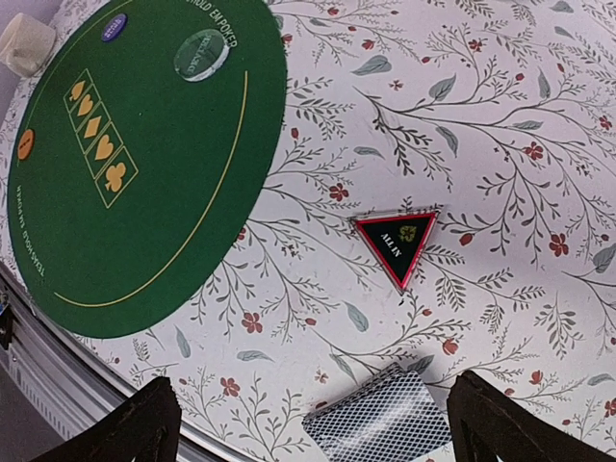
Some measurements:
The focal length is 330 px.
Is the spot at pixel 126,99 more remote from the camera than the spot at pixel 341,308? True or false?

true

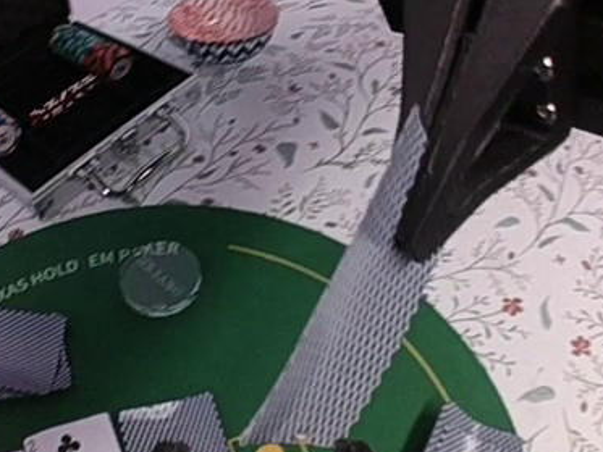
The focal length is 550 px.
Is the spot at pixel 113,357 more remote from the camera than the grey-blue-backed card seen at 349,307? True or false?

true

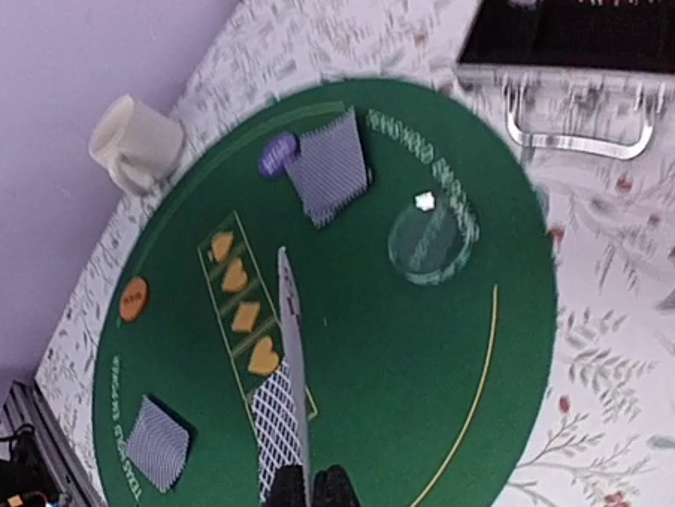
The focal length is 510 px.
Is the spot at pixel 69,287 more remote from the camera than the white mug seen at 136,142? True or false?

true

